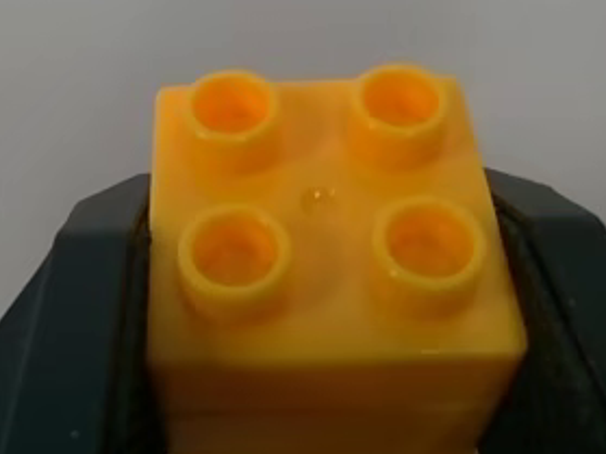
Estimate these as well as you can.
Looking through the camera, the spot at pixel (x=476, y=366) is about 72 millimetres away.
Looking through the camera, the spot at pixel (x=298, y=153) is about 82 millimetres away.
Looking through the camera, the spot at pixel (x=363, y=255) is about 75 millimetres away.
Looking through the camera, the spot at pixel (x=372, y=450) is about 85 millimetres away.
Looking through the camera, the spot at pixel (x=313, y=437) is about 82 millimetres away.
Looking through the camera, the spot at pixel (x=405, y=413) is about 79 millimetres away.
